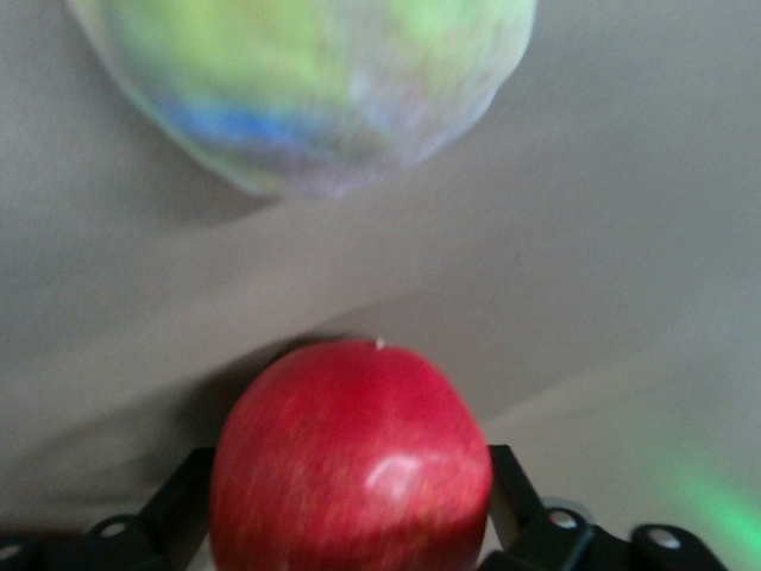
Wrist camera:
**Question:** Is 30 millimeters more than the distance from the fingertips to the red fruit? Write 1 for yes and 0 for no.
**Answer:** 0

